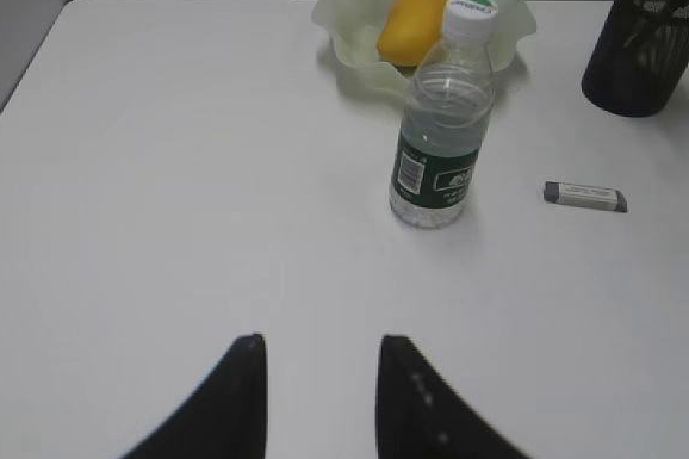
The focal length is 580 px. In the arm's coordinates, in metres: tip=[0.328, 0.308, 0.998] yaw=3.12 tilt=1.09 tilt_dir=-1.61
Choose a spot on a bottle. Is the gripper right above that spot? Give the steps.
Bottle: pixel (448, 95)
Going straight down, the gripper lands: below the picture
Error right in the picture ≈ 0.089 m
Error up in the picture ≈ 0.253 m
Picture right, in the arm's axes = (cos(yaw), sin(yaw)) = (cos(3.12), sin(3.12)) = (-1.000, 0.022)
Picture up, in the arm's axes = (-sin(yaw), cos(yaw)) = (-0.022, -1.000)
Move = error right × picture right + error up × picture up = 0.089 × (-1.000, 0.022) + 0.253 × (-0.022, -1.000) = (-0.095, -0.251) m
Target = tip + move = (0.328, 0.308) + (-0.095, -0.251) = (0.233, 0.057) m
Length of the move = √((-0.095)² + (-0.251)²) = 0.268 m
Lined up (within 0.02 m)? 0.268 ≥ 0.02, so no
